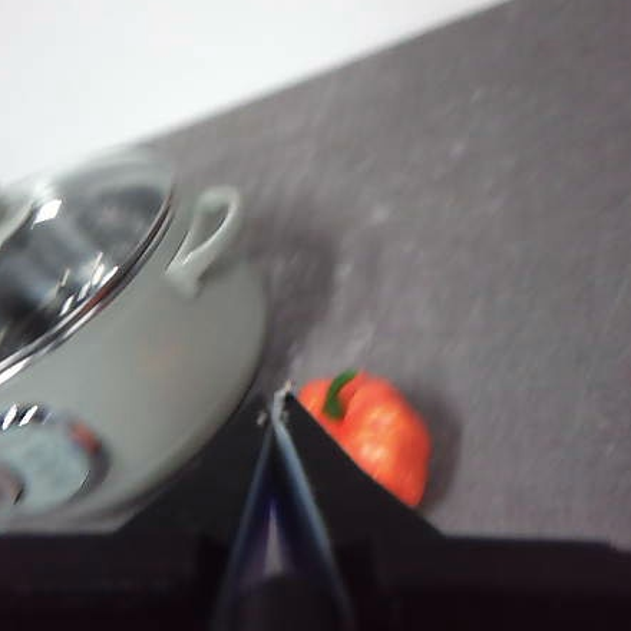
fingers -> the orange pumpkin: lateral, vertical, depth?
4.5 cm to the right / 10.0 cm down / 15.3 cm forward
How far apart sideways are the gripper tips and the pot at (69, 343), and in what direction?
10.3 cm to the left
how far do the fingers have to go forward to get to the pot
17.9 cm
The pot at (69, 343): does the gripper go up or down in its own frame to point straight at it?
down
